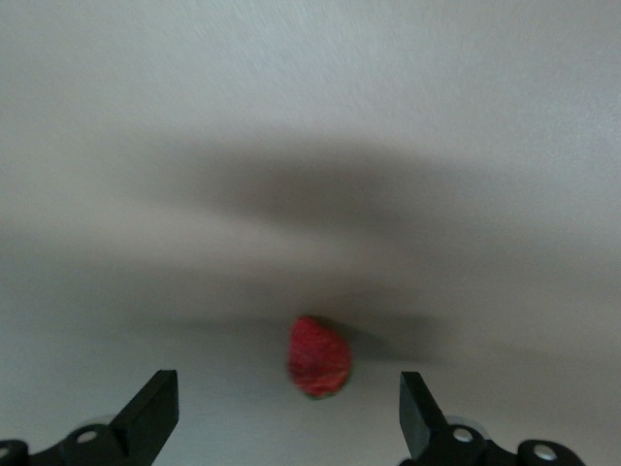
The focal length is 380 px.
1. Next, the distance between the surface at (317, 165) and the surface at (26, 83).
(A) 26.6 cm
(B) 12.5 cm
(B) 12.5 cm
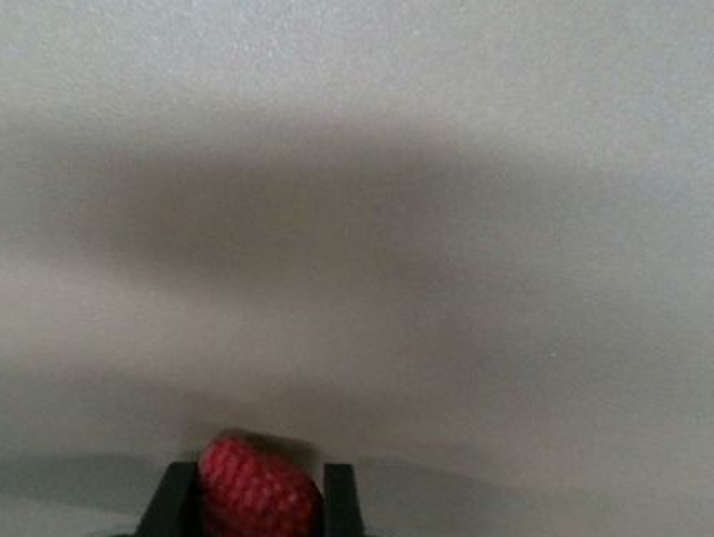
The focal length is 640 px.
2. Next, the distance between the surface at (292, 196) and the surface at (593, 325).
(A) 3.6 cm
(B) 7.9 cm
(C) 17.0 cm
(D) 37.0 cm
(B) 7.9 cm
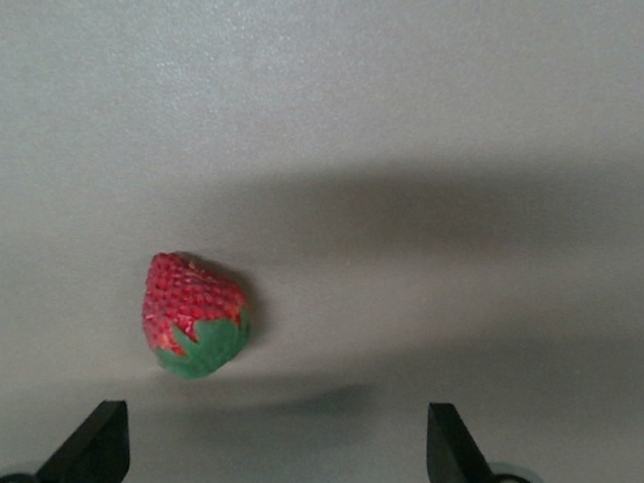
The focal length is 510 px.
3. Next, the distance between the surface at (218, 311) and the surface at (135, 406).
(A) 1.8 cm
(B) 6.0 cm
(C) 3.3 cm
(D) 1.0 cm
(B) 6.0 cm
